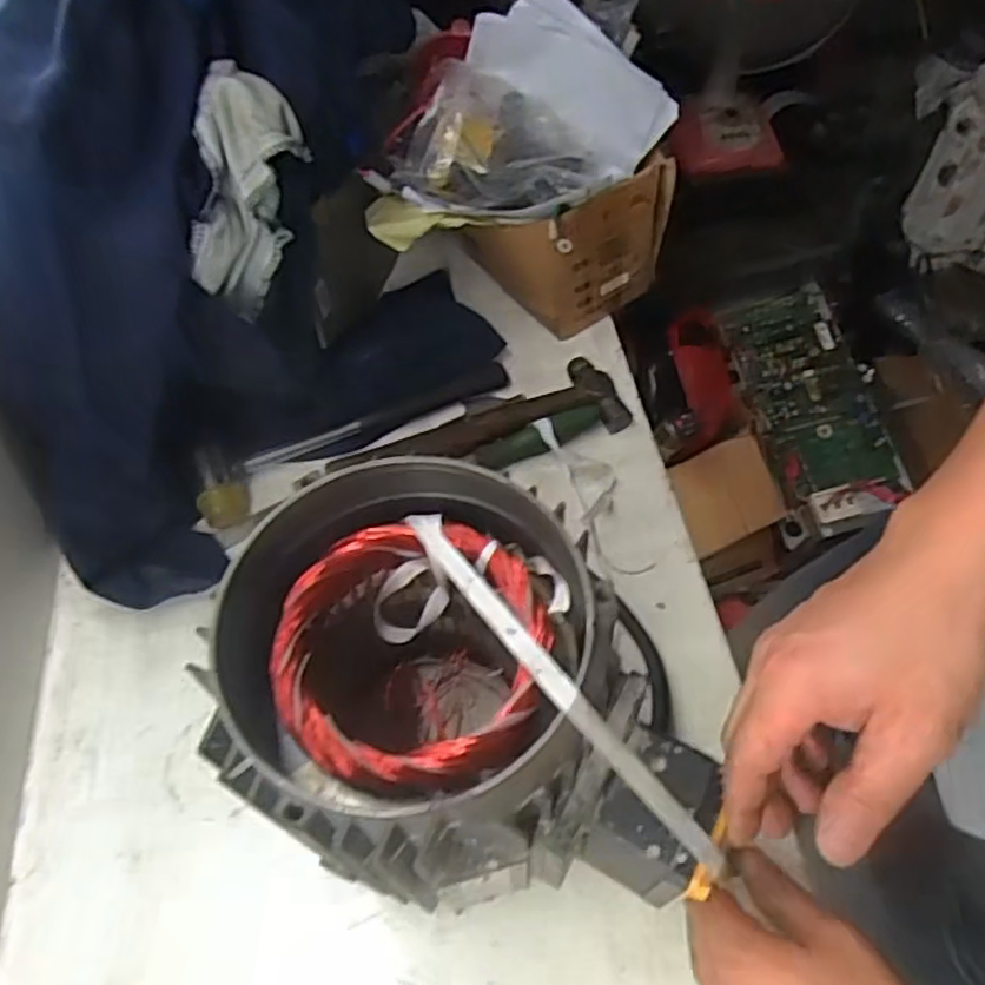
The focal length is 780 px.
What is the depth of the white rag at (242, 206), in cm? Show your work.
Edge pixels: (254, 74), (245, 321)
Actual size parallel to the image plane ≈ 15.2 cm
Size in the image = sqrt((254 - 245)^2 + (321 - 74)^2) = 247 px
Distance = focal length * actual size / size in the image = 780 * 15.2 / 247 = 48.0 cm
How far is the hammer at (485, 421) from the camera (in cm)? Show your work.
Edge pixels: (324, 467), (631, 417)
Actual size parallel to the image plane ≈ 25.0 cm
Size in the image = sqrt((631 - 324)^2 + (467 - 417)^2) = 311 px
Distance = focal length * actual size / size in the image = 780 * 25.0 / 311 = 62.7 cm
